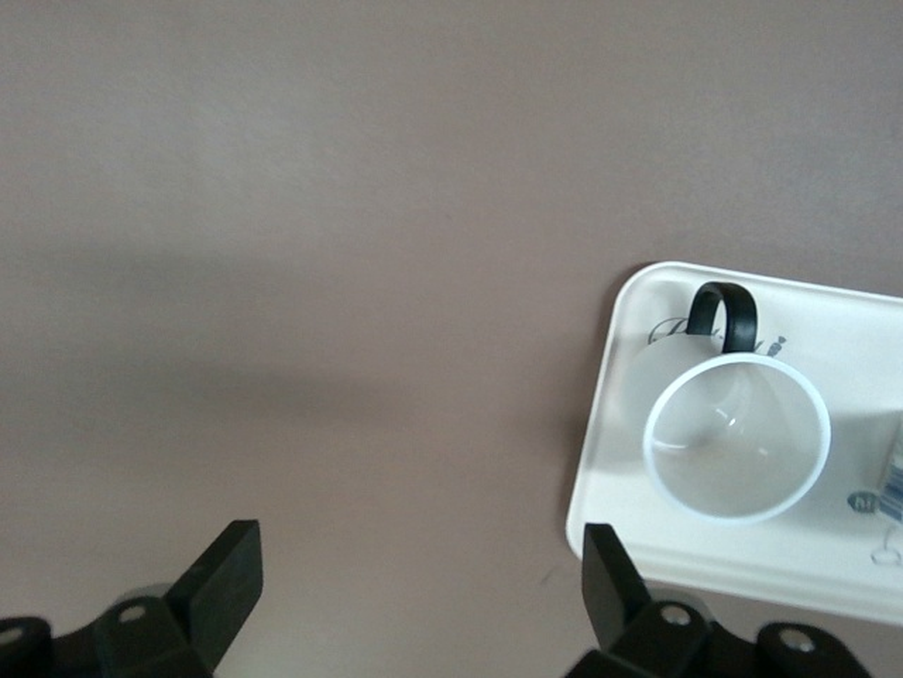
(1) Figure out the distance from the fingertips to the tray at [604, 424]. Answer in inches. A rough figure will do.
Solution: about 9 in
(2) From the wrist camera view, is the cup at [737, 441] on the gripper's left side?
Solution: nope
(3) How far away does the cup at [737, 441] sit from the point where this was shot in inches? A rough figure will do.
Solution: about 14 in
